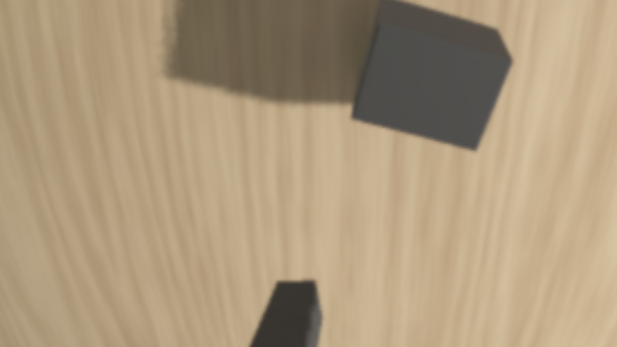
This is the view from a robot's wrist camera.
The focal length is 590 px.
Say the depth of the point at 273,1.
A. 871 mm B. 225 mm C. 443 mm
B
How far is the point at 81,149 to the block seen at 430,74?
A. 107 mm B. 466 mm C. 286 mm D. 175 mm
D
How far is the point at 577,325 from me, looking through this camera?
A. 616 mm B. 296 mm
B
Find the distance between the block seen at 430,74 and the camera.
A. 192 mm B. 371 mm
A
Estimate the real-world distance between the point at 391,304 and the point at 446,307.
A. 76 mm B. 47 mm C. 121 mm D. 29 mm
D
